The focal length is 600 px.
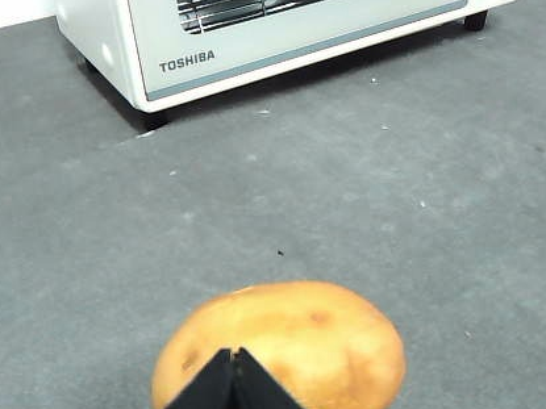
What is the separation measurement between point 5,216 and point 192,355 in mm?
229

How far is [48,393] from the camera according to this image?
0.25 metres

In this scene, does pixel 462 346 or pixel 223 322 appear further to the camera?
pixel 462 346

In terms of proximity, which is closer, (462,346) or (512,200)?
(462,346)

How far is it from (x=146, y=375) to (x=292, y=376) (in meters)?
0.10

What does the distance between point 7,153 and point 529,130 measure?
0.37m

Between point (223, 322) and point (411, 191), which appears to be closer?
point (223, 322)

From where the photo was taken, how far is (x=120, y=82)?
43.7cm

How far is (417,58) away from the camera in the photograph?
0.53 meters

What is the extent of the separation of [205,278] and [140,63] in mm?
176

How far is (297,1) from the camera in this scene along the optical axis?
44.9 centimetres

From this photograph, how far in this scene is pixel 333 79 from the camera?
1.670 ft

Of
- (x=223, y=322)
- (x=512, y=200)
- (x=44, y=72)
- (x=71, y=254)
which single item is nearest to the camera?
(x=223, y=322)

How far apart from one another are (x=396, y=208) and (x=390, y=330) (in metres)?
0.15

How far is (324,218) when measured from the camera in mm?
350

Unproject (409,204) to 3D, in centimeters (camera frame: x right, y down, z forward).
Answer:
(8.0, 0.0, 35.7)

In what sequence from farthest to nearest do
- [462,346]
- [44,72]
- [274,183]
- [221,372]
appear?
[44,72], [274,183], [462,346], [221,372]

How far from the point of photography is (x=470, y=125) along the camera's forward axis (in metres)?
0.43

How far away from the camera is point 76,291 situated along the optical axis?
30.7 cm

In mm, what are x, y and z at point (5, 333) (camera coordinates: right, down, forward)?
(-132, 64, 284)

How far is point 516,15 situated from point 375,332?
493 millimetres

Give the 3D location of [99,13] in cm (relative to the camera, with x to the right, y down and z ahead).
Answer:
(-12.3, -13.4, 42.6)

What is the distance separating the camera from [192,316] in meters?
0.22
